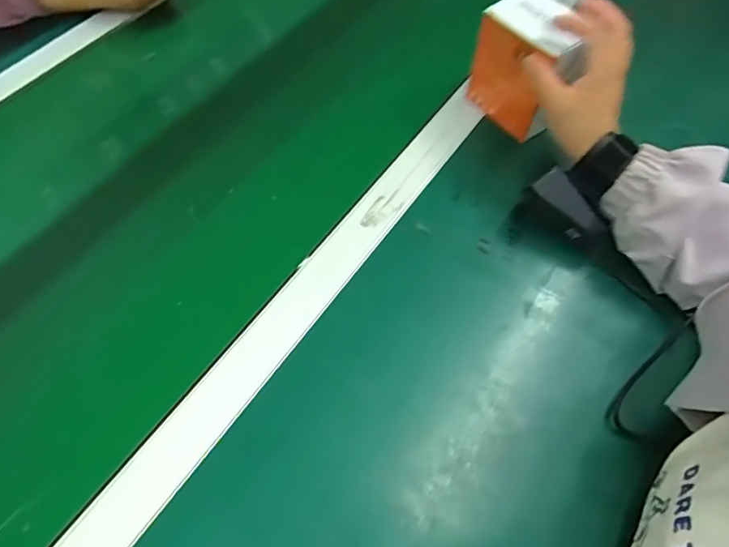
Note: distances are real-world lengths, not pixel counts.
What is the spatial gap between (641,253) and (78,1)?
68.0cm

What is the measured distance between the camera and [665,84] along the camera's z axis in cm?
61.4

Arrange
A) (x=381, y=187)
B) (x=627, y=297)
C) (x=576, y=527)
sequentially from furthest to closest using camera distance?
(x=381, y=187), (x=627, y=297), (x=576, y=527)

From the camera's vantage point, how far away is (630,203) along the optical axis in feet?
1.351

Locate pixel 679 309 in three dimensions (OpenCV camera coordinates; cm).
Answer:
(25.2, 2.9, 42.1)

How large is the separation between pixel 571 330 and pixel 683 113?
38.9 centimetres

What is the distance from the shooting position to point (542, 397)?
0.396 m

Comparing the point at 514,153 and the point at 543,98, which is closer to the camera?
the point at 543,98

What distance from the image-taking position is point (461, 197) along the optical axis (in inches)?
18.94

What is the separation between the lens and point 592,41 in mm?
425

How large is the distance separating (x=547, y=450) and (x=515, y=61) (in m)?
0.341

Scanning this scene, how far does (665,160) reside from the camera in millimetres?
403

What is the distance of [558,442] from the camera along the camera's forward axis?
378 mm

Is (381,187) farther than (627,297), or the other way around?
(381,187)

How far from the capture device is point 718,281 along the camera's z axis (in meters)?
0.388

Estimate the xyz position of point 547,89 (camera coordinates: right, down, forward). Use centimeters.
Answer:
(15.5, -15.6, 44.0)

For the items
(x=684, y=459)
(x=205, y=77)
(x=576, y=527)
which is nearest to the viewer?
(x=684, y=459)

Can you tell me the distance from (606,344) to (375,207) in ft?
0.745

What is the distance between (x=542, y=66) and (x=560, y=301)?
0.199 meters

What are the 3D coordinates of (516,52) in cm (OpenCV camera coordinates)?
(13.8, -20.3, 47.3)

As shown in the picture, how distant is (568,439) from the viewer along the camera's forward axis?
38.0 cm

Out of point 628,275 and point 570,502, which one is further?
point 628,275

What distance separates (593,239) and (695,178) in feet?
0.273
